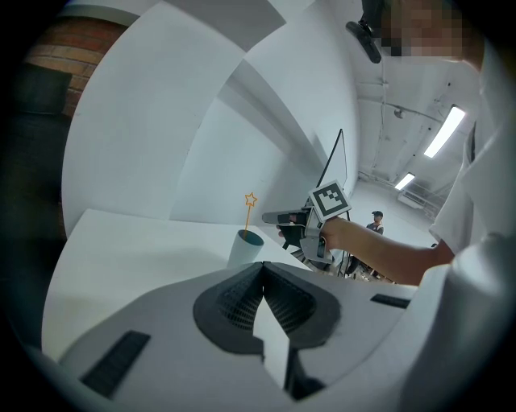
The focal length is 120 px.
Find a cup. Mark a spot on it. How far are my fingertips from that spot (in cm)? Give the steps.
Where the fingertips would meet: at (267, 261), depth: about 11.0 cm
Cup: at (247, 244), depth: about 28.3 cm
Forward = object depth - fingertip depth = 28.3 - 11.0 = 17.3 cm
Right of the fingertips: about -3.4 cm
Down from the fingertips: about 4.0 cm
Total distance = sqrt(forward^2 + right^2 + down^2) = sqrt(17.3^2 + (-3.4)^2 + 4.0^2) = 18.1 cm
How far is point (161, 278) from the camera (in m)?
0.195
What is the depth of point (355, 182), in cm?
377.9
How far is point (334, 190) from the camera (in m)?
0.208
